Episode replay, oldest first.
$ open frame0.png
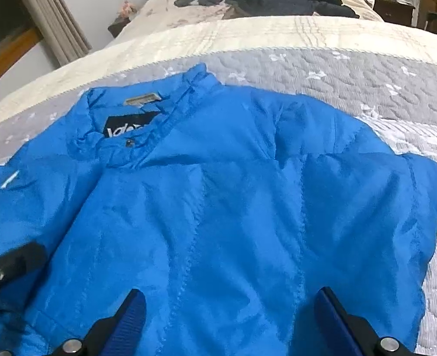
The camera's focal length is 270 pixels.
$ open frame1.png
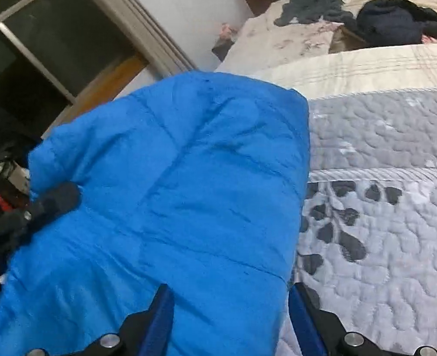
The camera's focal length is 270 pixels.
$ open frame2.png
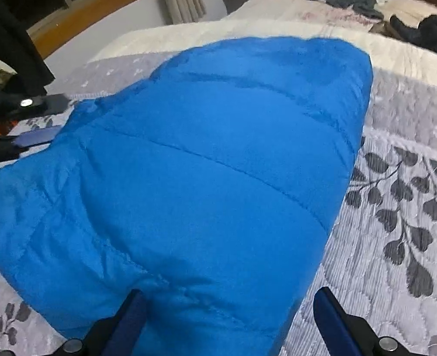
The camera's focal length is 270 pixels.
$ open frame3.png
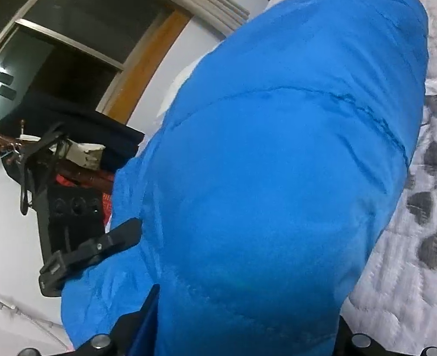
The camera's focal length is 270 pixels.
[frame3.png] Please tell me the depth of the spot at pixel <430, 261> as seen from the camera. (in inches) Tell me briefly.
It's roughly 4.2 inches from the lens.
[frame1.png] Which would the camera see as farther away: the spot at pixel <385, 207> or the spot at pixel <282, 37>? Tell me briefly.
Looks like the spot at pixel <282, 37>.
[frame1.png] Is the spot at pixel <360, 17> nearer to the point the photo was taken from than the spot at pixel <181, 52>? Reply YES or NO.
YES
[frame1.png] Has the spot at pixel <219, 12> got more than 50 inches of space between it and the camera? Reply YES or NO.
YES
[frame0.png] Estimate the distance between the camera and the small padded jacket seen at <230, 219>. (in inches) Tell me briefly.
Somewhere near 6.1 inches.
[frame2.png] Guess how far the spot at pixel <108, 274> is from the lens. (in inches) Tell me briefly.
Depth: 4.7 inches.
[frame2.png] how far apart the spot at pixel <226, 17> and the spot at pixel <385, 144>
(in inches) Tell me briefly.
About 62.9 inches, straight-line.
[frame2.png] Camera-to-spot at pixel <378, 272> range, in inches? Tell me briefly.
It's roughly 6.3 inches from the lens.
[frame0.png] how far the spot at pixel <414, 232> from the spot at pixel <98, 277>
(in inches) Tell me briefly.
About 7.4 inches, straight-line.
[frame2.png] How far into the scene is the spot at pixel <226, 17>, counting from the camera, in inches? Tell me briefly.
Around 58.1 inches.
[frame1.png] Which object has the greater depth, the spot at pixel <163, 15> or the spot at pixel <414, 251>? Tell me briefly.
The spot at pixel <163, 15>, I'd say.
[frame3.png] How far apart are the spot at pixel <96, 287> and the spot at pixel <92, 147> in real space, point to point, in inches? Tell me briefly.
My estimate is 44.9 inches.
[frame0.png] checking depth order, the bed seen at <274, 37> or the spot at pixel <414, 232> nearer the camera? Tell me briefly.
The nearer one is the spot at pixel <414, 232>.
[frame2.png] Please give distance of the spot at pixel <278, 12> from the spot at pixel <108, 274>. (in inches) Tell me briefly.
~67.9 inches
